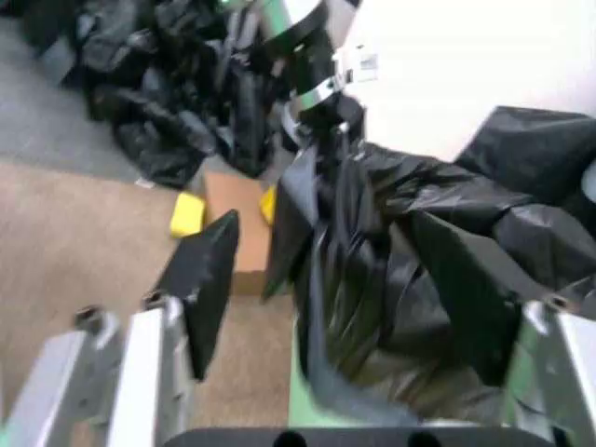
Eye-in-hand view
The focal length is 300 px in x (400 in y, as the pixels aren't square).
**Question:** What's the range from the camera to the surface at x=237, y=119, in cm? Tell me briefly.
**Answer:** The depth of the surface at x=237, y=119 is 102.6 cm.

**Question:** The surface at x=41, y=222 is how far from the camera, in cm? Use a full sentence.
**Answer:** The camera is separated from the surface at x=41, y=222 by 57.2 cm.

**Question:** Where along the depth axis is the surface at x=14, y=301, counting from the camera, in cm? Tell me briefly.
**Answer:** The depth of the surface at x=14, y=301 is 47.3 cm.

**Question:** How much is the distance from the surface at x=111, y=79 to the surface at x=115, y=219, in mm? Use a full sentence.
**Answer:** The actual distance between the surface at x=111, y=79 and the surface at x=115, y=219 is close to 327 mm.

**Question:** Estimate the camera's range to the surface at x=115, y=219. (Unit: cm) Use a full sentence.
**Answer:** The surface at x=115, y=219 has a depth from the camera of 65.2 cm.

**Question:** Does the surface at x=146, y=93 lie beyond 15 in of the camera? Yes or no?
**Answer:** Yes

